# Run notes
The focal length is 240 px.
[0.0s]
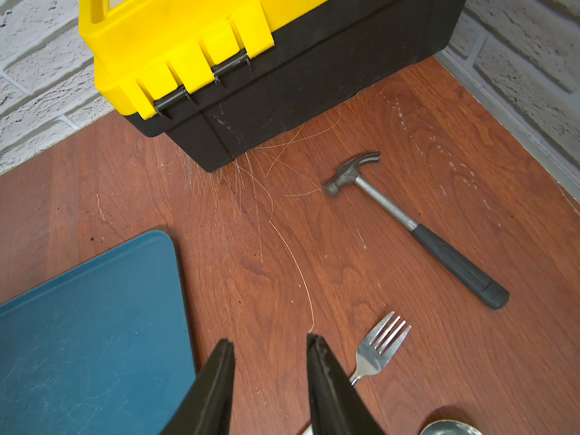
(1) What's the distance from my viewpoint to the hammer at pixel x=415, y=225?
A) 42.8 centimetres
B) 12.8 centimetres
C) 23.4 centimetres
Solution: C)
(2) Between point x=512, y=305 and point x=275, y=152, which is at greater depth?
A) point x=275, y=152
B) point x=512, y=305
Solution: A)
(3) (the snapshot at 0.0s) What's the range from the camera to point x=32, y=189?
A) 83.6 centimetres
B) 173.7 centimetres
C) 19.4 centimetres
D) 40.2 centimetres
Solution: D)
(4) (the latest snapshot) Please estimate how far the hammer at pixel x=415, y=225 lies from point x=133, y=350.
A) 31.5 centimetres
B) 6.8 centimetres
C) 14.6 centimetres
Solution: A)
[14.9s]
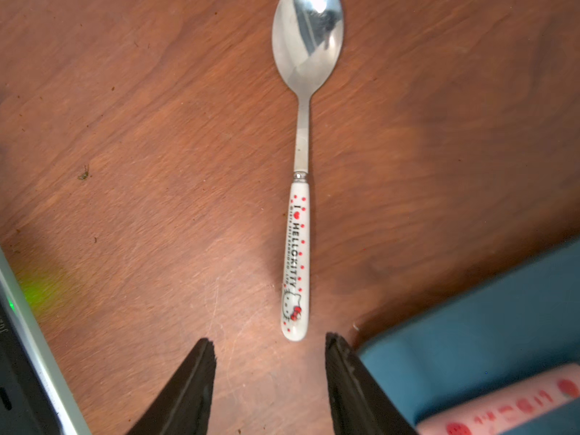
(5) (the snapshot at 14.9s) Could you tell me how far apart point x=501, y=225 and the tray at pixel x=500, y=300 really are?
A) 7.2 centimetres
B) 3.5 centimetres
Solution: B)
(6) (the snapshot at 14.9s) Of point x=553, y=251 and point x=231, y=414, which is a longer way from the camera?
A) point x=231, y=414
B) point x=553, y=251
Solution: A)
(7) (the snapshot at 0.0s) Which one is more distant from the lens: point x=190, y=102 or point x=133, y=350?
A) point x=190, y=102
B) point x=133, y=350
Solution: B)
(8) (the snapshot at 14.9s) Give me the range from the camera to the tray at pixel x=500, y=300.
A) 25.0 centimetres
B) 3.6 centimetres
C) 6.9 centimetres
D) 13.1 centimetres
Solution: D)
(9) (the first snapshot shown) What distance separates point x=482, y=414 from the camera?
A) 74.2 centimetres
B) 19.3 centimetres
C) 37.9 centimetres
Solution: B)
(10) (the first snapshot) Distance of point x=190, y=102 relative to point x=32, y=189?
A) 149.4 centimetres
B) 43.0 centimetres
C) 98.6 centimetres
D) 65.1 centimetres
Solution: B)
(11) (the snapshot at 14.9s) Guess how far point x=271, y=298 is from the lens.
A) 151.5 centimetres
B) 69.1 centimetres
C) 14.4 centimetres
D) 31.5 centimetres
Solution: C)
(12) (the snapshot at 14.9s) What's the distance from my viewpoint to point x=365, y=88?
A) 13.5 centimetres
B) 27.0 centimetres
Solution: A)
